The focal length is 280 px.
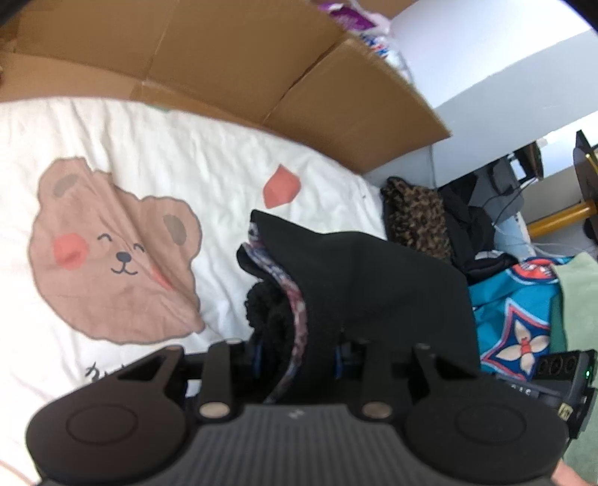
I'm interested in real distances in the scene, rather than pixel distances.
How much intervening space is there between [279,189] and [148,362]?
324 millimetres

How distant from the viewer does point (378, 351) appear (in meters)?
0.093

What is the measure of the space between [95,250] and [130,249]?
0.122 feet

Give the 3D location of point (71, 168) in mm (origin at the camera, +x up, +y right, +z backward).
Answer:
(100, -240, -212)

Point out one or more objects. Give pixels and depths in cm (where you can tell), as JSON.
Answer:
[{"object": "white bedsheet", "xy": [187, 180], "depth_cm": 30.0}, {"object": "black knit garment", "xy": [358, 284]}, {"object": "green cloth", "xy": [579, 299]}, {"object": "teal patterned cloth", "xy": [515, 322], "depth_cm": 43.3}]

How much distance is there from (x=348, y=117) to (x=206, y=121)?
20.8cm

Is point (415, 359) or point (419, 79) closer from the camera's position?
point (415, 359)

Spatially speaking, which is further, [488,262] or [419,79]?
[488,262]

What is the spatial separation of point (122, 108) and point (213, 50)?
141 millimetres

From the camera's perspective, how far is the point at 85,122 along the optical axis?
0.228 metres

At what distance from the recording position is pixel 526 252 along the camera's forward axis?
0.772 metres

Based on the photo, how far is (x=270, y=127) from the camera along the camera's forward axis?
413mm

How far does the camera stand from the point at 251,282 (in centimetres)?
31.3

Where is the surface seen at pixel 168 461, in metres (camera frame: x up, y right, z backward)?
(-0.037, -0.024, -0.038)

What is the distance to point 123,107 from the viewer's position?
0.266 meters

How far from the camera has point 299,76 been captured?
0.315 m

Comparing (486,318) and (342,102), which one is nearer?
(342,102)

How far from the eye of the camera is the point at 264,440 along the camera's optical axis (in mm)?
47
